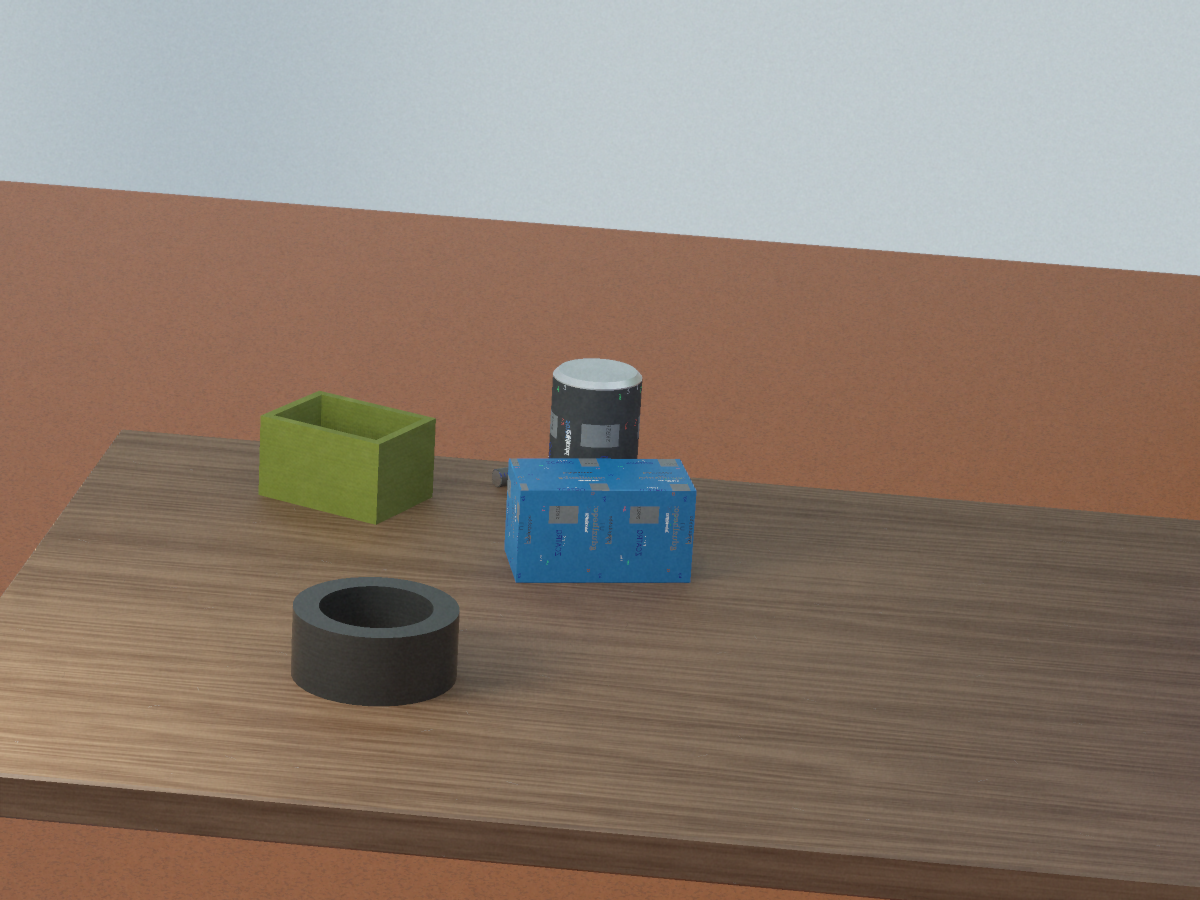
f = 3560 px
Question: Estimate depth: the box at (599,520).
Answer: 2.54 meters.

Question: Judge whether the point at (677,488) lies more than 2 meters away from the camera.
Answer: Yes.

Question: Please report the distance between the lens and the bin at (347,457).
Answer: 2.64 meters.

